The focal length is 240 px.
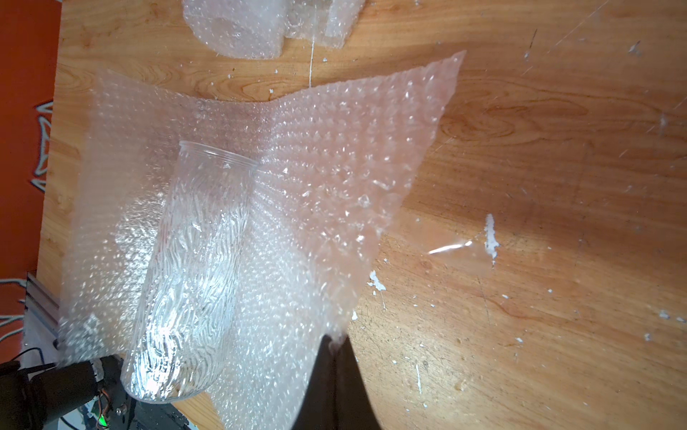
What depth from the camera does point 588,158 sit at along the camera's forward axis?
0.487ft

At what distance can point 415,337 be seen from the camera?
18.9 cm

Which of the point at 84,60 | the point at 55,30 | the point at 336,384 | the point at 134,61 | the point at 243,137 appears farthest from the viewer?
the point at 55,30

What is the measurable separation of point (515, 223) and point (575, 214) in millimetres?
31

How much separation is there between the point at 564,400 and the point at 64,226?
2.295 ft

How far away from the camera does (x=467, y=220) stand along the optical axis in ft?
0.57

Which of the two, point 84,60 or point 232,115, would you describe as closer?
point 232,115

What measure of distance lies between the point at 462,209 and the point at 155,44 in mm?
424

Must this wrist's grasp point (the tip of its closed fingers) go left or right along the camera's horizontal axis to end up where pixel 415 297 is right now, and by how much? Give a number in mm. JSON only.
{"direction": "right", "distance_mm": 62}

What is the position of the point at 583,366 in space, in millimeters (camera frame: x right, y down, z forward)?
(153, 90, 149)

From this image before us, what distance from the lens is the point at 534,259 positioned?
159mm

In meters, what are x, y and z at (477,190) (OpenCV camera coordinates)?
(0.101, -0.013, 0.172)

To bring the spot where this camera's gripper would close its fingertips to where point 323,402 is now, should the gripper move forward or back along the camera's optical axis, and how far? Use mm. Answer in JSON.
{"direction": "back", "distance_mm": 32}

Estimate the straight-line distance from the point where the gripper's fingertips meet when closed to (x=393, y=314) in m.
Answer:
0.11

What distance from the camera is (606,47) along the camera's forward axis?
14.5 centimetres

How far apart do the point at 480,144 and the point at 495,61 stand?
5.4 cm

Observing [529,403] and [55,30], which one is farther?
[55,30]

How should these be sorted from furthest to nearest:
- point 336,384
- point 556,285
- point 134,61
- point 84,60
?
point 84,60 > point 134,61 > point 556,285 > point 336,384

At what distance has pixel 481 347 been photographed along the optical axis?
17.1 cm

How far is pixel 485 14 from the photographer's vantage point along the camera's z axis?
0.559 ft

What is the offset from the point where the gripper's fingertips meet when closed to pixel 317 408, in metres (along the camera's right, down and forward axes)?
(-0.005, -0.003, -0.033)

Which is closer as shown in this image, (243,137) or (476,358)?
(476,358)

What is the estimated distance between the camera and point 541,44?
15.8 cm

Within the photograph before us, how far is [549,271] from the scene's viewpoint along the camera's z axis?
6.14 inches

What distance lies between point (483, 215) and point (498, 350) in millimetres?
88

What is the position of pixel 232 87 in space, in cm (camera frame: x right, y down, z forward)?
(-11.5, -12.6, 26.7)

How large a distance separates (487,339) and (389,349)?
7.2 cm
